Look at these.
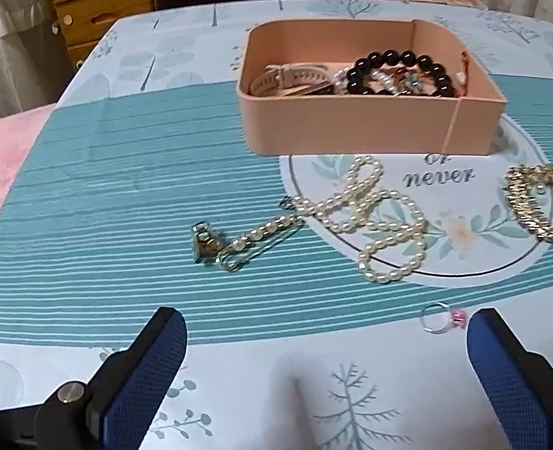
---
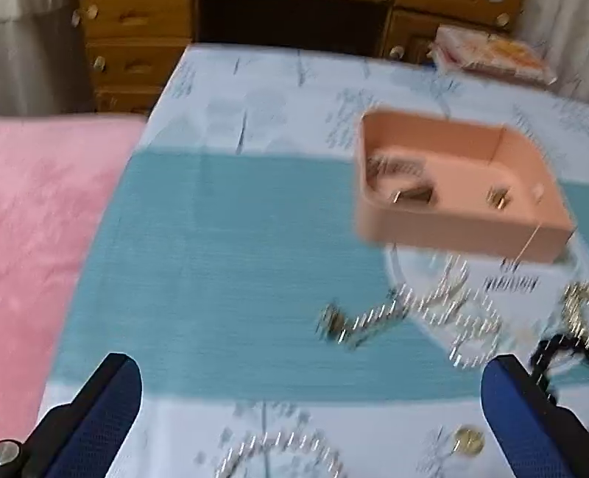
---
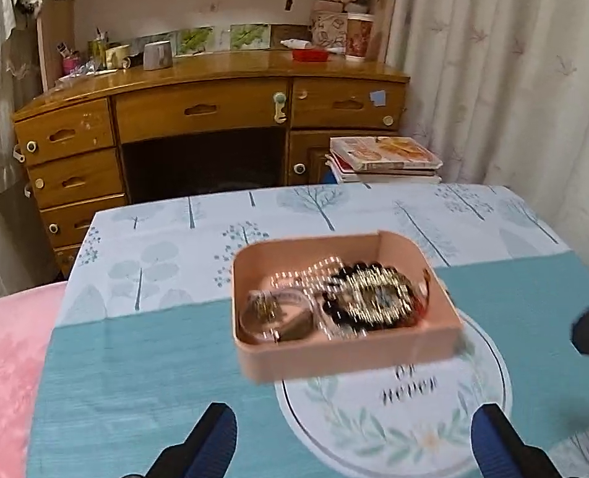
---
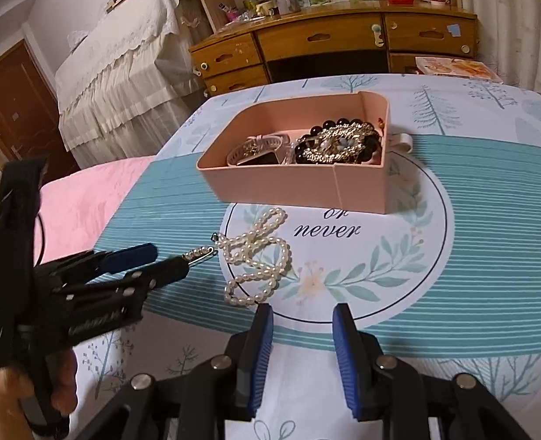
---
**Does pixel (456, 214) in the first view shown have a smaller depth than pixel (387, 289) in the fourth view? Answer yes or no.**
no

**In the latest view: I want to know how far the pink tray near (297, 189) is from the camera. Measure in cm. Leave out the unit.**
22.0

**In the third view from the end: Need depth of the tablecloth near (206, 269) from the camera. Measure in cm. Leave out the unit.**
32.0

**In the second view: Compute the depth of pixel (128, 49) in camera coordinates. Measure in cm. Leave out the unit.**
112.5

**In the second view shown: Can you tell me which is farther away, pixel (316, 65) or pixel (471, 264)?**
pixel (316, 65)

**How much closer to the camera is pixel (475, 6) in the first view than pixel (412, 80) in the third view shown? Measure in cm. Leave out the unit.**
36.8

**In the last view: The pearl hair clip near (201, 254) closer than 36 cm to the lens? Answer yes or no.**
yes

